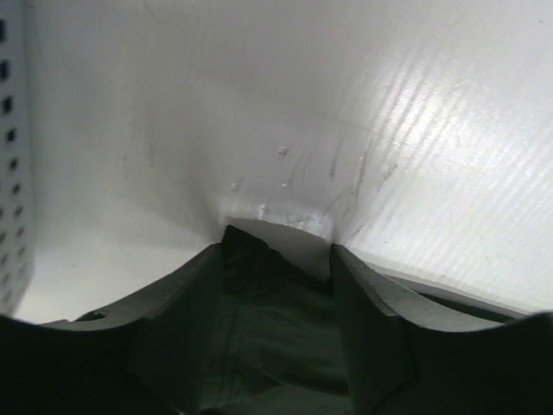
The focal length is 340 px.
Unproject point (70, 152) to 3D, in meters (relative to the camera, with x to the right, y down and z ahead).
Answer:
(-0.079, -0.023, 0.127)

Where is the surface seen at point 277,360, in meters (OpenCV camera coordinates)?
(0.000, 0.076, 0.174)

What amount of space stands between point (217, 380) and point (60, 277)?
9.8 centimetres

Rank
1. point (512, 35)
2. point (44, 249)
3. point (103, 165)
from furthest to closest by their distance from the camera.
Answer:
point (44, 249) > point (103, 165) > point (512, 35)

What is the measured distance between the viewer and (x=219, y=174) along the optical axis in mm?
130

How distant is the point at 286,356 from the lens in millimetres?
173

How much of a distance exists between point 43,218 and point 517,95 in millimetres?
185

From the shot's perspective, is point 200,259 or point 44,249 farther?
point 44,249

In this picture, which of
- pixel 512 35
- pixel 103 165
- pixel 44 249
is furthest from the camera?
pixel 44 249

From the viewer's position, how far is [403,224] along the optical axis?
138mm

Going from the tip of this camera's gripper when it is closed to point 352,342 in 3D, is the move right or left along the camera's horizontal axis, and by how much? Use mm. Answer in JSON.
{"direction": "right", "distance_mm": 25}

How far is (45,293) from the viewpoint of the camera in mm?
180

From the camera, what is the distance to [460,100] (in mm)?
109

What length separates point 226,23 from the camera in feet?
0.329

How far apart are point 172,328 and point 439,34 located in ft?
0.365

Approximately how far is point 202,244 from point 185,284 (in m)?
0.054

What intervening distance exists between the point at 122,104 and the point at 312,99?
0.066 m

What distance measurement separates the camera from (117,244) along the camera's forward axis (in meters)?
0.157

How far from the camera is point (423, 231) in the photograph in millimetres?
139

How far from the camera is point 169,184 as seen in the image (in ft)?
0.441

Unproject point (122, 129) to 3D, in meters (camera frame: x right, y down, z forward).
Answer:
(-0.057, -0.030, 0.122)

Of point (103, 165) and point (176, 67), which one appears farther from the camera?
point (103, 165)

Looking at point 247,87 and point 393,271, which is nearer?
point 247,87

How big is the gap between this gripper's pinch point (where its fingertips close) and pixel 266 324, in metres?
0.038

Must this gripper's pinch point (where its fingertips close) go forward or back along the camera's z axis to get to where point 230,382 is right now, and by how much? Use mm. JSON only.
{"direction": "forward", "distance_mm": 32}

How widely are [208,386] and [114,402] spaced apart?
0.454 feet

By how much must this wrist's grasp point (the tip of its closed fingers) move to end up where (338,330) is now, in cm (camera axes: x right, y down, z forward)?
(2.9, 3.7, 0.8)
